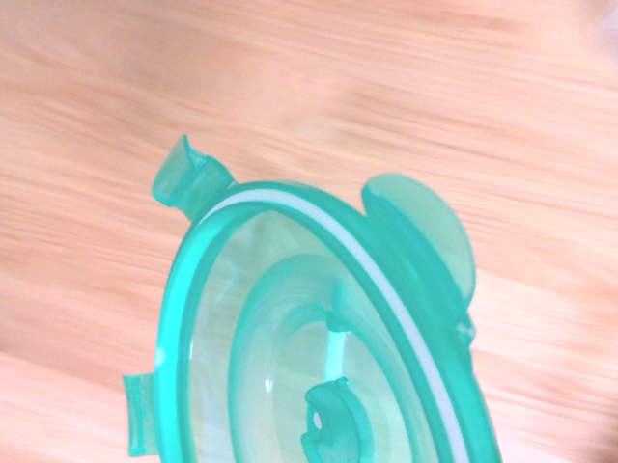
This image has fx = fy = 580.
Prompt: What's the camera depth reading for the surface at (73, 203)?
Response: 13 inches

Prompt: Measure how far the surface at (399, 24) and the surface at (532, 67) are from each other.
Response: 3 inches

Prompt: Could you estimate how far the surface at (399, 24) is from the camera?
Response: 13 inches

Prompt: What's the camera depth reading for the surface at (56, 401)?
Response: 13 inches

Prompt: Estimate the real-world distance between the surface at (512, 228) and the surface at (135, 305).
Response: 9 inches

